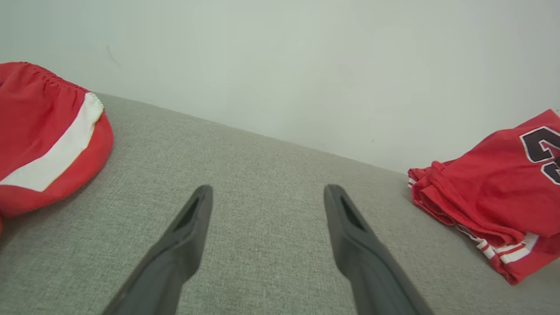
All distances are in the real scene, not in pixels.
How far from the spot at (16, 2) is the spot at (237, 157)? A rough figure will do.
~21 in

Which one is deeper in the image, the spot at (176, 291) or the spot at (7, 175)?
the spot at (7, 175)

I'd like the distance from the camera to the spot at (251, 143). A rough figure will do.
~15 in

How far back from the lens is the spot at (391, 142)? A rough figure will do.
~25 in

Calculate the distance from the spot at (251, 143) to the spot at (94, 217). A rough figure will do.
~9 in

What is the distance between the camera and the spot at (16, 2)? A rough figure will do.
~18 in

